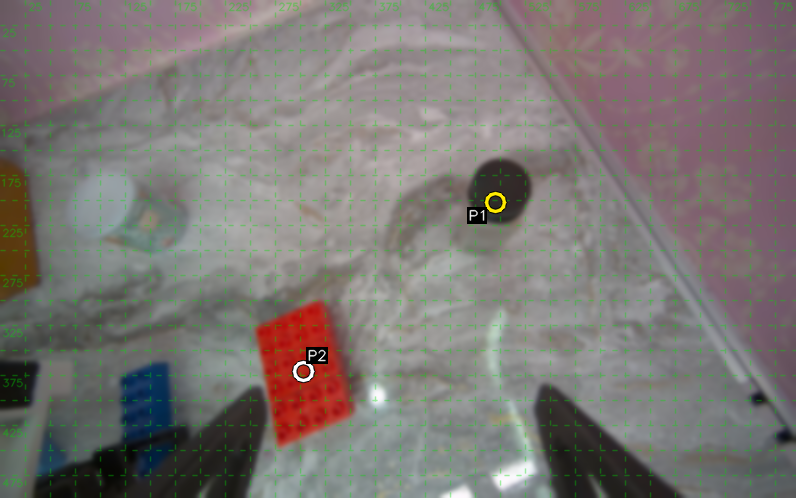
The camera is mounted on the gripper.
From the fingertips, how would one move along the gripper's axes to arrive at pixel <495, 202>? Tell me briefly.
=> To get to pixel <495, 202>: 6.7 centimetres to the right, 2.4 centimetres up and 12.8 centimetres forward.
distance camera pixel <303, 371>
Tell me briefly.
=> Depth: 24.5 centimetres.
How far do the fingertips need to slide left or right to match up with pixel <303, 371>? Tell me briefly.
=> Close to 8.5 centimetres to the left.
